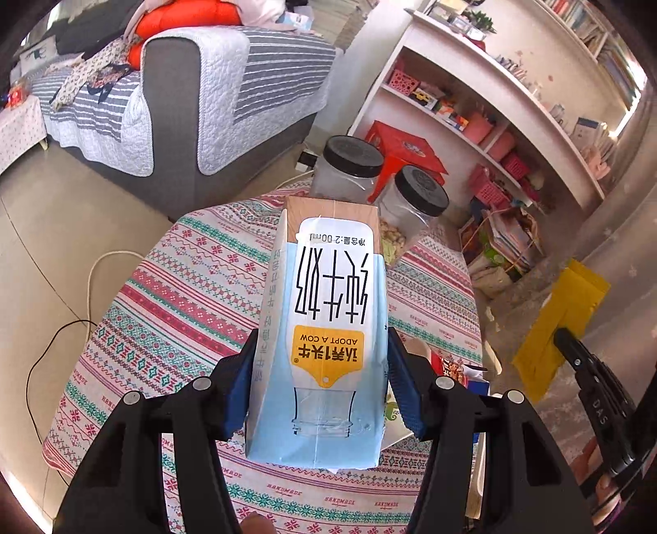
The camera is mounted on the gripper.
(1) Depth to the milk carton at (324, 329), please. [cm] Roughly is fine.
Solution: 9
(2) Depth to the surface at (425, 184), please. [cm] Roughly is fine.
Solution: 35
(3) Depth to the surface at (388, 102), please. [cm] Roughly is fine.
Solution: 93
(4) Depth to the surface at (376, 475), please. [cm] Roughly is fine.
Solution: 25
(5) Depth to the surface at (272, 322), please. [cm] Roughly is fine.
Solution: 10
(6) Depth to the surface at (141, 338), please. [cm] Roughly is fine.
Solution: 24
